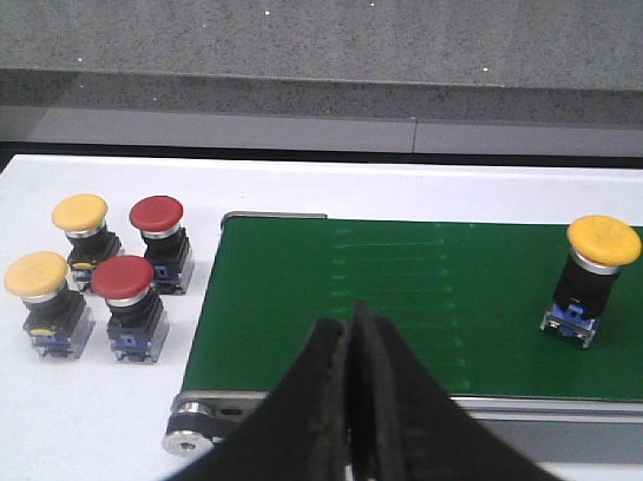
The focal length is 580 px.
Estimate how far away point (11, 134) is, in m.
0.598
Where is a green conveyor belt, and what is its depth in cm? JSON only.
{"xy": [465, 289], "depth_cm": 38.8}
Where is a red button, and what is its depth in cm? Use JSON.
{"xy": [122, 277], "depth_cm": 38.2}
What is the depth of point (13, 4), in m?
0.649
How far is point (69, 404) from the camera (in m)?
0.393
